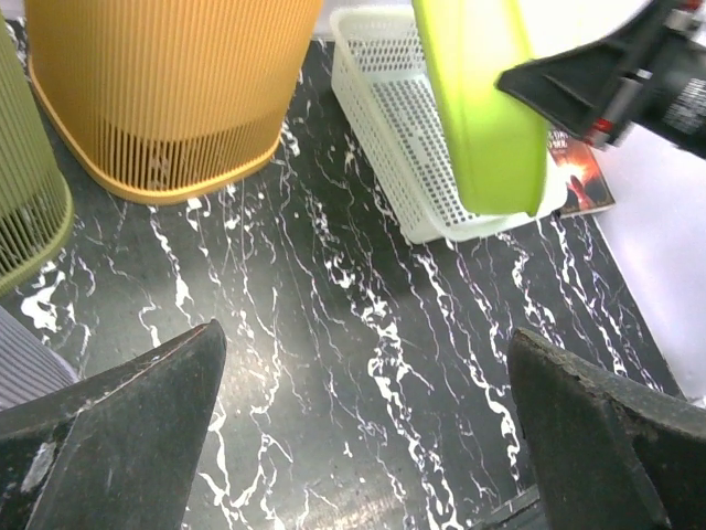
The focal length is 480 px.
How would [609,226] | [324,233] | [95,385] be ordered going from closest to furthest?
[95,385] → [324,233] → [609,226]

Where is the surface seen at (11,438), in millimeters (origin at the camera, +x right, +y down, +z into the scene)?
(-44, 23, 63)

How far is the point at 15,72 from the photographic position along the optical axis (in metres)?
0.319

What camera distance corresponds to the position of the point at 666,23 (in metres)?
0.269

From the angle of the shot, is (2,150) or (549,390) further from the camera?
(2,150)

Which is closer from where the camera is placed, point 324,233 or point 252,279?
point 252,279

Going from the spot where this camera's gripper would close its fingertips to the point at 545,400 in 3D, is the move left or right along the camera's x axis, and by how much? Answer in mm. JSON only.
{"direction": "right", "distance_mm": 43}

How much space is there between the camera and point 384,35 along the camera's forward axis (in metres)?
0.687

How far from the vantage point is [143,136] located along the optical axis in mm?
440

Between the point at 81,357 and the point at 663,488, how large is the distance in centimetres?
48.6

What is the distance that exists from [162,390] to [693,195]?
88.2 cm

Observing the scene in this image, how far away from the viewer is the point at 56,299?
1.504ft

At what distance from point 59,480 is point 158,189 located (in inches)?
19.11

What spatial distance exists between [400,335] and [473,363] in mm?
111

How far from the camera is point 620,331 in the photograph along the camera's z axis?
764mm

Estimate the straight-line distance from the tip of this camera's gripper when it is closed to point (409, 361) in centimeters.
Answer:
45.3

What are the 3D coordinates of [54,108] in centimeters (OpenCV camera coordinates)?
(-31.2, -16.3, 50.7)

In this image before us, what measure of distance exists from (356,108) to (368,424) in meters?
0.401

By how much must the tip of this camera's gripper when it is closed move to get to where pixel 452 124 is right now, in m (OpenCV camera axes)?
(0.080, -0.137, 0.246)

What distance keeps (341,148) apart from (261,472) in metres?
0.425

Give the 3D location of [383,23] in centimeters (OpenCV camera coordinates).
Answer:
(4.3, -33.6, 66.4)

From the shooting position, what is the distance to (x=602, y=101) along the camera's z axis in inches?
12.14

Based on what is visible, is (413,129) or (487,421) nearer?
(487,421)

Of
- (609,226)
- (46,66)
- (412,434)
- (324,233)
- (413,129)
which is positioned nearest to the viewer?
(46,66)

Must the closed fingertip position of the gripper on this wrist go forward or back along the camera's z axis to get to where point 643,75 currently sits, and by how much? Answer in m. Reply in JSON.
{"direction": "forward", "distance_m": 0.144}

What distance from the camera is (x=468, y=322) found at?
64.6cm

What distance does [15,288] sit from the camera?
44.8 centimetres
